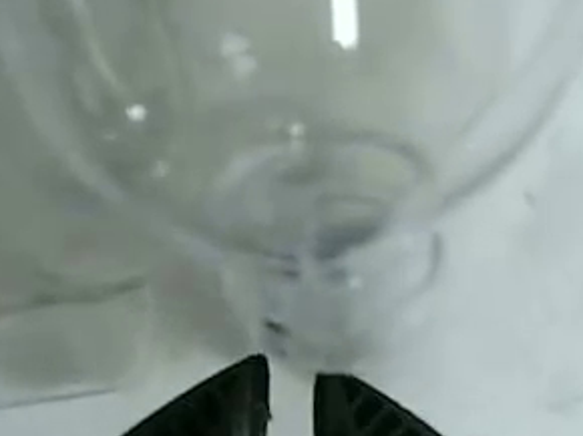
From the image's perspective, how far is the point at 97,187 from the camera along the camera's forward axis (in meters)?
0.111

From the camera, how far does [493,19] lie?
0.090 metres

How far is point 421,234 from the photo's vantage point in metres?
0.106

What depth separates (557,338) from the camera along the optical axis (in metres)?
0.111

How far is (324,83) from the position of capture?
9.7 centimetres

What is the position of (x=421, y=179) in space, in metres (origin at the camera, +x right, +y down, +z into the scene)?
(0.015, -0.004, 0.101)

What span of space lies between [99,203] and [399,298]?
3.9 cm

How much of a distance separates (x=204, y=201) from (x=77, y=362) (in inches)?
1.49

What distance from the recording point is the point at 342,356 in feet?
0.395

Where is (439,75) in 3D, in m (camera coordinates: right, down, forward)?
(0.015, -0.015, 0.094)

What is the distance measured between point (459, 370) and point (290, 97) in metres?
0.044

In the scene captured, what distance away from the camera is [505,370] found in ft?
0.382

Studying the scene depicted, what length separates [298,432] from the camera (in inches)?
5.40

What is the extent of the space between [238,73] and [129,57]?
1.2 cm

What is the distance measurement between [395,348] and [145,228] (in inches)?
1.41

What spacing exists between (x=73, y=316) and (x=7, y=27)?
41mm

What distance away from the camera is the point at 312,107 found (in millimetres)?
99

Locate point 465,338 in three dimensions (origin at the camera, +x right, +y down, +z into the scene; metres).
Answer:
(0.022, 0.015, 0.115)
